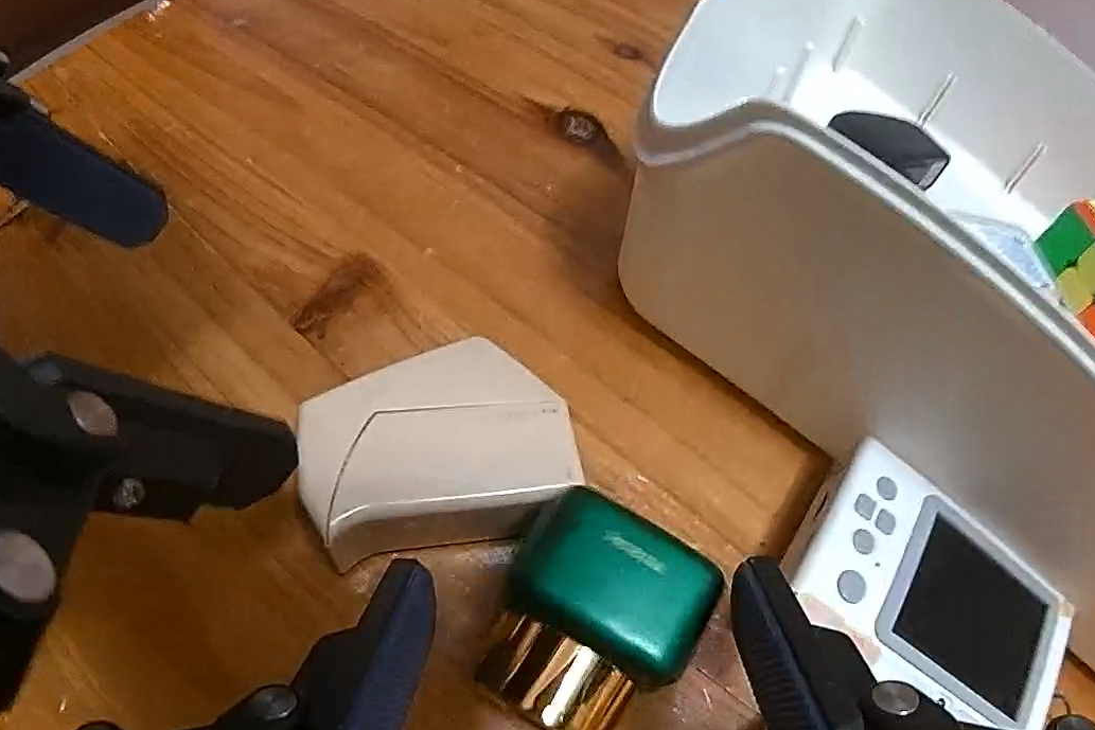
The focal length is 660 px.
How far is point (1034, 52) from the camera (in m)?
0.219
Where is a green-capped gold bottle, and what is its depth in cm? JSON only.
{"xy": [601, 625], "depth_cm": 10.5}
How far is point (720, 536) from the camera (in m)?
0.157
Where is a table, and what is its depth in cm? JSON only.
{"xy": [384, 101], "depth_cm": 21.1}
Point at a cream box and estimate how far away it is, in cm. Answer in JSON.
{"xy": [437, 466], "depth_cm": 12.6}
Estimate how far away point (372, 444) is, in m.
0.125
